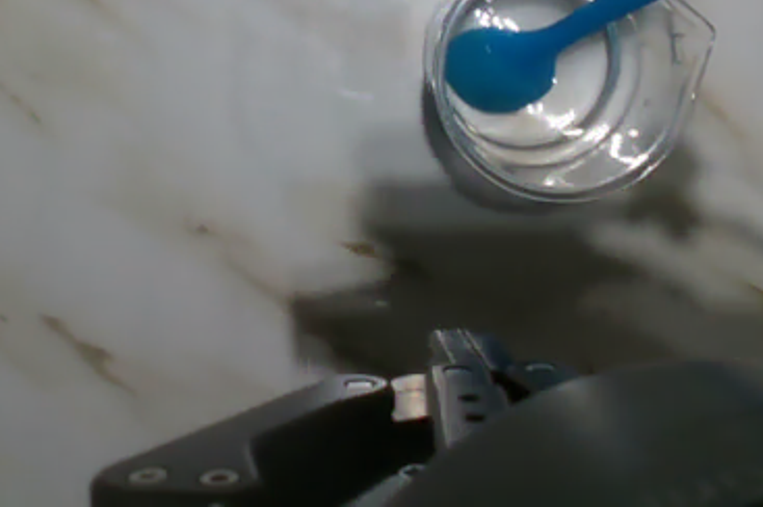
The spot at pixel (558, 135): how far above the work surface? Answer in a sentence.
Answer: It's 2.3 cm up.
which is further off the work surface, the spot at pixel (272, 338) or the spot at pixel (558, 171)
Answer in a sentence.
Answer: The spot at pixel (558, 171) is higher.
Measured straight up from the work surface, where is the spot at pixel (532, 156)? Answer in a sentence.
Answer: Its height is 2.8 cm.
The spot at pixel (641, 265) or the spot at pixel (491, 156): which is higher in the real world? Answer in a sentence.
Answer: The spot at pixel (491, 156) is higher.
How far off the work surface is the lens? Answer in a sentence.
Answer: The camera is at 41.8 cm.
